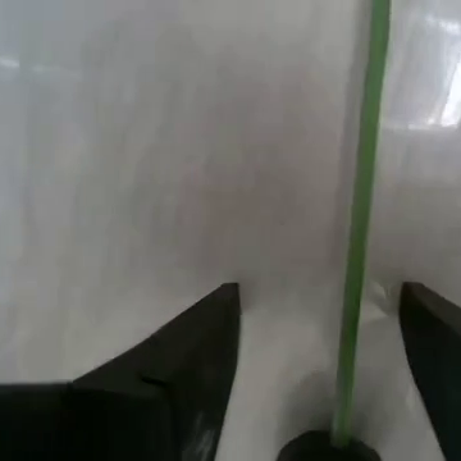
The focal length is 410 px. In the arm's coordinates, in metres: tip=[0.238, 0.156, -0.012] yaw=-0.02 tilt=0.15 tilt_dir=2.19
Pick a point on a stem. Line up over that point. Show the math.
Stem: pixel (361, 192)
Spot straight below the gripper: (323, 302)
Offset right in the image ≈ 0.007 m
Offset up in the image ≈ 0.030 m
Image right, in the arm's axes = (cos(yaw), sin(yaw)) = (cos(-0.02), sin(-0.02)) = (1.000, -0.020)
Image up, in the arm's axes = (-sin(yaw), cos(yaw)) = (0.020, 1.000)
Move = offset right × image right + offset up × image up = 0.007 × (1.000, -0.020) + 0.030 × (0.020, 1.000) = (0.008, 0.030) m
Target = tip + move = (0.238, 0.156) + (0.008, 0.030) = (0.246, 0.186) m
Length of the move = √(0.008² + 0.030²) = 0.031 m
Lined up already (within 0.02 m)? 0.031 ≥ 0.02, so no
